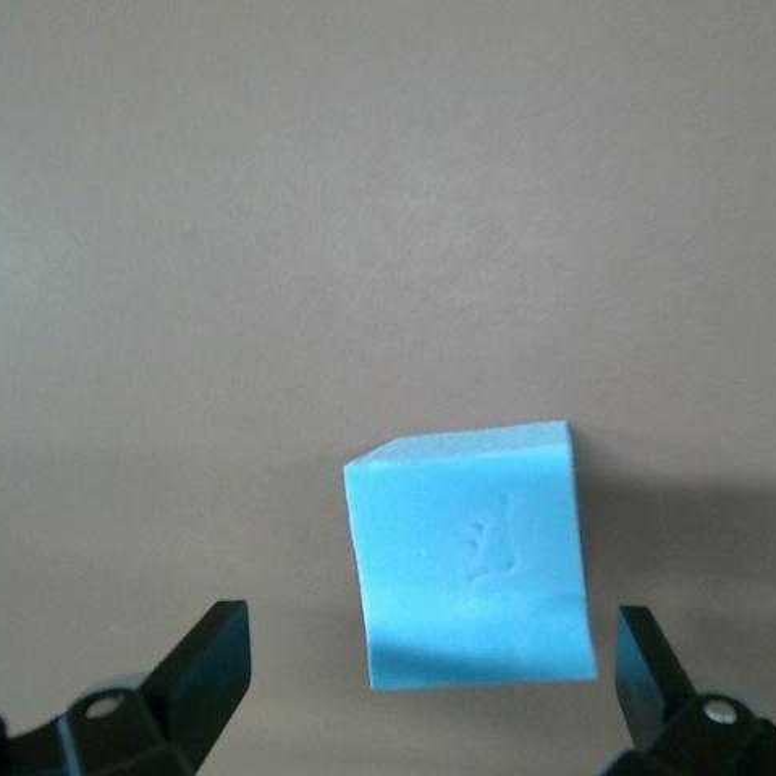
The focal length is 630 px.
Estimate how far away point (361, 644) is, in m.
0.226
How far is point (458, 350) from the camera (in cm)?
21.5
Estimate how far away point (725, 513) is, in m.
0.207
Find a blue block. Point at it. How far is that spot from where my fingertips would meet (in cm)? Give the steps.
Where the fingertips would meet: pixel (438, 618), depth ≈ 16.4 cm
Blue block: pixel (463, 518), depth ≈ 14.8 cm
Forward = object depth - fingertip depth = 14.8 - 16.4 = -1.6 cm
Right of the fingertips ≈ 0.7 cm
Down from the fingertips ≈ -2.9 cm
Total distance = √(forward² + right² + down²) = √((-1.6)² + 0.7² + (-2.9)²) = 3.4 cm
